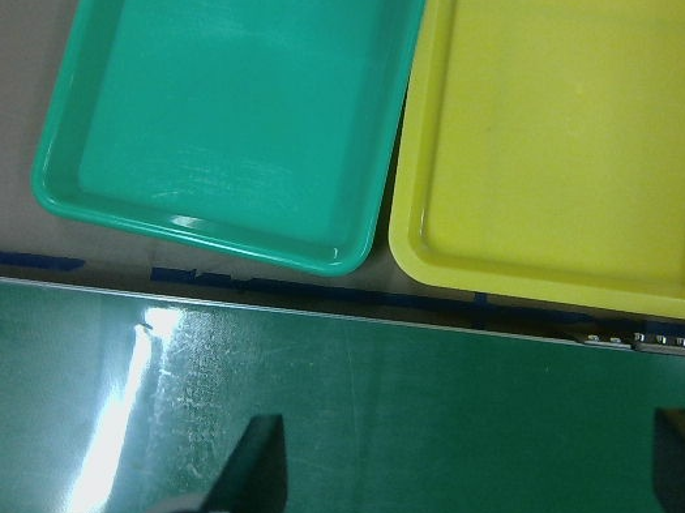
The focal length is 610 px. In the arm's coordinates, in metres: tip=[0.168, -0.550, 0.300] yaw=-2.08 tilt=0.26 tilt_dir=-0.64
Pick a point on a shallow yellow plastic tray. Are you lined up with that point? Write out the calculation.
Shallow yellow plastic tray: at (581, 144)
Where the gripper would land: (429, 349)
Offset right in the image ≈ 0.123 m
Offset up in the image ≈ 0.147 m
Image right, in the arm's axes = (cos(yaw), sin(yaw)) = (cos(-2.08), sin(-2.08)) = (-0.487, -0.873)
Image up, in the arm's axes = (-sin(yaw), cos(yaw)) = (0.873, -0.487)
Move = offset right × image right + offset up × image up = 0.123 × (-0.487, -0.873) + 0.147 × (0.873, -0.487) = (0.068, -0.179) m
New position = tip + move = (0.168, -0.550) + (0.068, -0.179) = (0.236, -0.729) m
Distance to move = √(0.068² + (-0.179)²) = 0.191 m
Lined up (within 0.02 m)? 0.191 ≥ 0.02, so no
